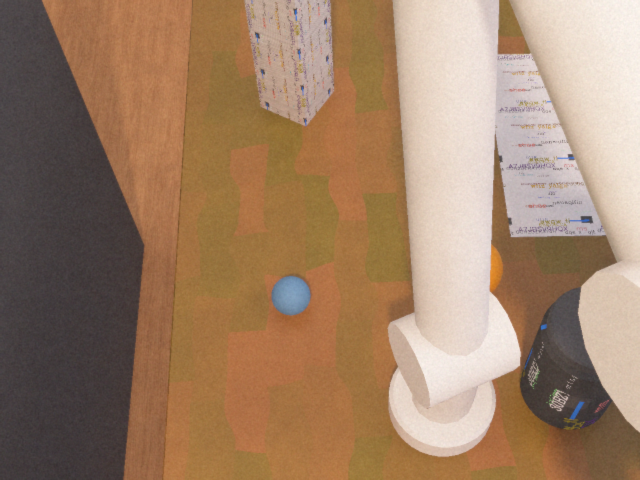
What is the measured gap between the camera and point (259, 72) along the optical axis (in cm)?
100.7

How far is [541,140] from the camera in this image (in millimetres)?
1012

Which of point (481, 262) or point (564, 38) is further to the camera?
point (481, 262)

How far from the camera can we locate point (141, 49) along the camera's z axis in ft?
7.923

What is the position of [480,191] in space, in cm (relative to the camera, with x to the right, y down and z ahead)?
(10.8, -3.3, 54.3)

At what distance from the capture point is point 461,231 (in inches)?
22.15

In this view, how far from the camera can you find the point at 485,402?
0.790 meters

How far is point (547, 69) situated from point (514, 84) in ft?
2.509

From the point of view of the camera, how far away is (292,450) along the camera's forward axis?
0.808 m

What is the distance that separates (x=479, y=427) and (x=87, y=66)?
1944 millimetres

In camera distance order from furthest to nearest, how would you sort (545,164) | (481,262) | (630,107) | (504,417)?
(545,164)
(504,417)
(481,262)
(630,107)

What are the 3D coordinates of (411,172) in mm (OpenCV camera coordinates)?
(62, -45, 543)

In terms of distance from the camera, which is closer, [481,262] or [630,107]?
[630,107]

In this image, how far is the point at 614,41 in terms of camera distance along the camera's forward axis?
307mm

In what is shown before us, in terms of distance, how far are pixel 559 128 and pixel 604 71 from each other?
74.1 centimetres

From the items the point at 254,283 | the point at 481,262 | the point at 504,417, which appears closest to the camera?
the point at 481,262

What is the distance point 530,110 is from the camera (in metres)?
1.040

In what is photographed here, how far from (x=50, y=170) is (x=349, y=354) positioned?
0.745m

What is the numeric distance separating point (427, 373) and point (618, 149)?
1.237 feet

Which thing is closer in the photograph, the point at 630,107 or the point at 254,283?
the point at 630,107

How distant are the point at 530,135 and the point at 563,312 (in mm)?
360

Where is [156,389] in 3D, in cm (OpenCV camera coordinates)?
(-36.7, 33.6, 181.1)

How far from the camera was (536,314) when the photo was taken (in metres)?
0.879
